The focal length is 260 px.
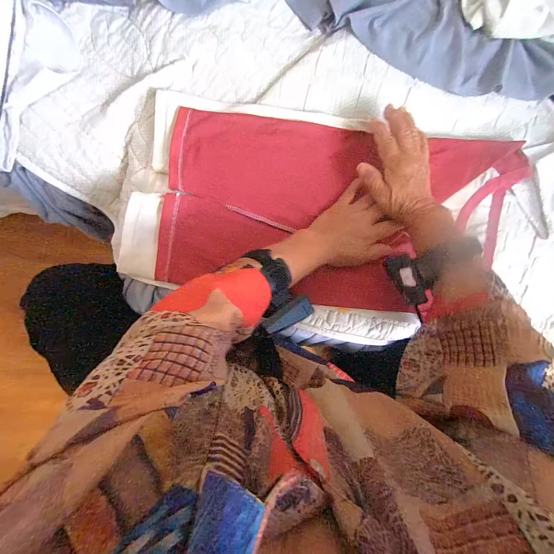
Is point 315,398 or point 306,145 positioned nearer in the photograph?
point 315,398

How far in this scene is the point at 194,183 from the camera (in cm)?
35.3

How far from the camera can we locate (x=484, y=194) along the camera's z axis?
413mm

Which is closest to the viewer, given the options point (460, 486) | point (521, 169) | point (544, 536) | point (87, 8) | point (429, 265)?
point (544, 536)

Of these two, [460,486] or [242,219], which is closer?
[460,486]

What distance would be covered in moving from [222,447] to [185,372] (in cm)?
5.7

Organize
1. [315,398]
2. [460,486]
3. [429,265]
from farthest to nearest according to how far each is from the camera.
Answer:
1. [429,265]
2. [315,398]
3. [460,486]

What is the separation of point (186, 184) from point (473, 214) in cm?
44.1

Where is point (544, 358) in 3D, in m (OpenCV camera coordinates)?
(0.237, 0.072, 0.226)

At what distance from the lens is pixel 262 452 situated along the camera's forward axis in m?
0.172

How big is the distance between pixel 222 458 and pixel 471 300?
0.282 metres

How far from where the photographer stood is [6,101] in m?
0.341

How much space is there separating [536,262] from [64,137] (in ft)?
2.441

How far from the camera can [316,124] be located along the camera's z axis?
1.211 feet

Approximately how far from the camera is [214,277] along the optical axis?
0.265 metres

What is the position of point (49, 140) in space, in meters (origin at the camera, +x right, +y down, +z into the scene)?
(-0.317, -0.190, 0.358)

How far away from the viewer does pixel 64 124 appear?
1.179 ft

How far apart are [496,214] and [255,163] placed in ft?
1.288

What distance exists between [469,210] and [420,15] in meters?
0.295

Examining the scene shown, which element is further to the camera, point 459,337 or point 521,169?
point 521,169

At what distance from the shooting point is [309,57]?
1.198 ft

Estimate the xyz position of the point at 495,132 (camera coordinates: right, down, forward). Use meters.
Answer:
(0.357, -0.235, 0.418)

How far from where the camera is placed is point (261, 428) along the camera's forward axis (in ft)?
0.619
